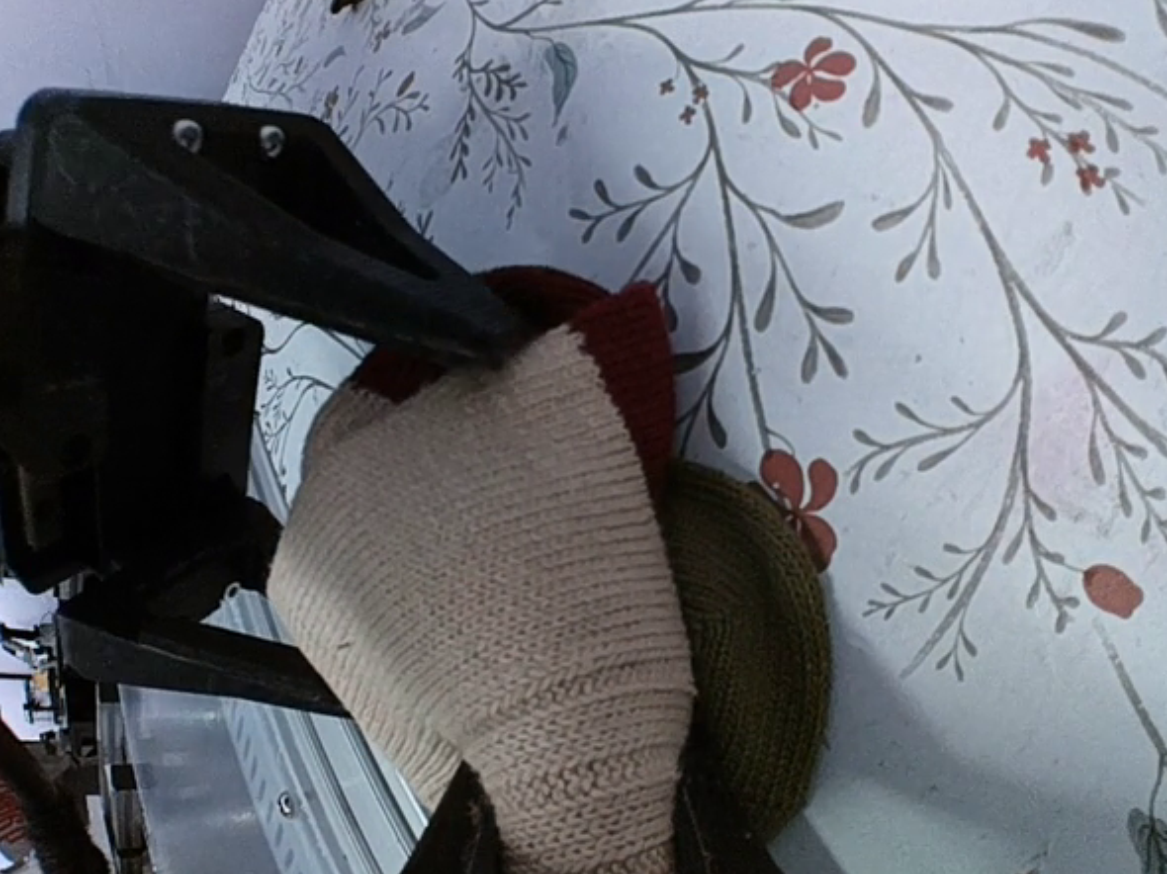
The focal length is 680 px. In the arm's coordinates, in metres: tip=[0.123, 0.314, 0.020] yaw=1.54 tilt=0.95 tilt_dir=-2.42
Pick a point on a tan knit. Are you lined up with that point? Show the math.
Tan knit: pixel (469, 580)
Going straight down, the gripper lands at: (661, 737)
Offset right in the picture ≈ 0.004 m
Offset up in the picture ≈ 0.029 m
Picture right, in the arm's axes = (cos(yaw), sin(yaw)) = (cos(1.54), sin(1.54)) = (0.031, 1.000)
Picture up, in the arm's axes = (-sin(yaw), cos(yaw)) = (-1.000, 0.031)
Move = offset right × picture right + offset up × picture up = 0.004 × (0.031, 1.000) + 0.029 × (-1.000, 0.031) = (-0.029, 0.005) m
Goal = tip + move = (0.123, 0.314) + (-0.029, 0.005) = (0.094, 0.319) m
Length of the move = √((-0.029)² + 0.005²) = 0.029 m
Lined up (within 0.02 m)? 0.029 ≥ 0.02, so no
